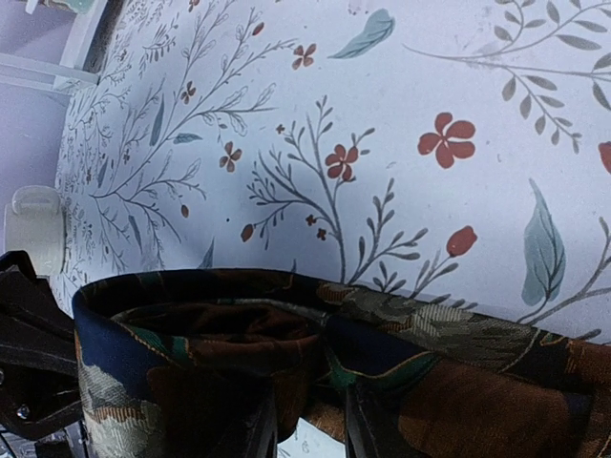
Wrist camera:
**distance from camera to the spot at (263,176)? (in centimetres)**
12.8

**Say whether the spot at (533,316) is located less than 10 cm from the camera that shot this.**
Yes

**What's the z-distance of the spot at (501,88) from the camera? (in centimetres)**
7.5

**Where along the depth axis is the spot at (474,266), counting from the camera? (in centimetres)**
8.0

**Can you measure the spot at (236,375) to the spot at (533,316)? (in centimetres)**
7.9

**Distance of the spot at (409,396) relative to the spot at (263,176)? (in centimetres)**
9.5

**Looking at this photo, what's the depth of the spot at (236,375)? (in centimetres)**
7.5

